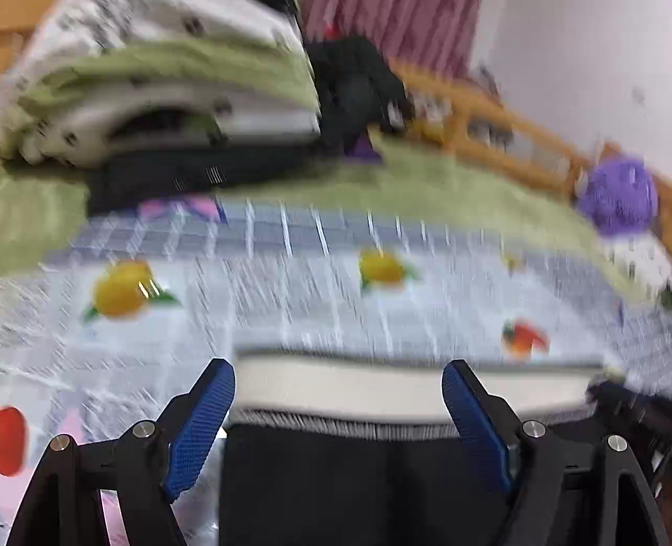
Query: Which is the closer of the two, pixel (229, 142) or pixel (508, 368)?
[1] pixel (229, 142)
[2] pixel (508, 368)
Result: [2] pixel (508, 368)
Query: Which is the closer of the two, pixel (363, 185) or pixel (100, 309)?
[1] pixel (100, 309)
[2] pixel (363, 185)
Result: [1] pixel (100, 309)
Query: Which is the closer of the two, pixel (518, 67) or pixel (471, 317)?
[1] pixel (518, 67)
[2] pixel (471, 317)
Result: [2] pixel (471, 317)
